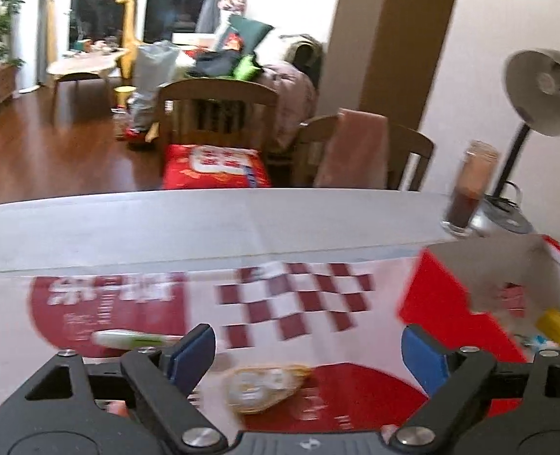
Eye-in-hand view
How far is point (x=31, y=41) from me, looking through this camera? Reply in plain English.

Point (x=31, y=41) lies at roughly 318.9 centimeters from the camera.

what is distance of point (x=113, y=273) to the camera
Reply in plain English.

Point (x=113, y=273) has a depth from the camera of 43.8 centimeters.

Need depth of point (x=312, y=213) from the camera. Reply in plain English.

The distance between the lens and point (x=312, y=213) is 61.7 centimeters.

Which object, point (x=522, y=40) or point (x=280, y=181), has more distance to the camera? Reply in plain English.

From the camera's viewpoint, the farther of point (x=522, y=40) and point (x=280, y=181) is point (x=280, y=181).

